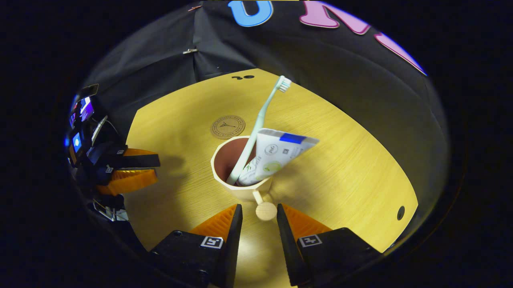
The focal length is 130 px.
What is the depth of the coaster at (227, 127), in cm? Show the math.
Physical size ≈ 9.0 cm
Edge pixels: (211, 132), (244, 121)
Size in the image = sqrt((244 - 211)^2 + (132 - 121)^2) = 35 px
Distance from the camera = focal length * physical size / size in the image = 130 * 9.0 / 35 = 33.4 cm
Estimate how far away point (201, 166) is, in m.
0.247
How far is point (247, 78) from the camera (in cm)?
53.4
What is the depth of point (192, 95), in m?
0.462
